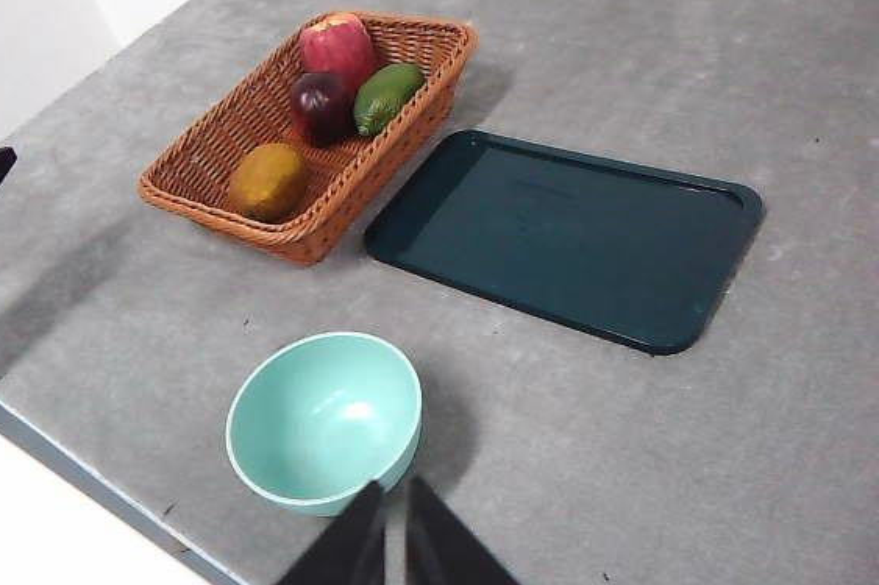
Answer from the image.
How much length does the dark green plate have? No need to be exact.
Answer:
27 centimetres end to end.
When you look at this picture and think about how far things are from the camera, which would you say is nearer, the tray @ x=183, y=183 or the dark green plate?
Answer:
It looks like the dark green plate is nearer.
How far into the scene is the bowl @ x=325, y=417, counting from the camera? No need to be exact.
Answer:
46 centimetres, roughly.
Please tell me the depth of the red apple @ x=336, y=46 as seen from the camera. No need to be exact.
Answer:
Maybe 64 centimetres.
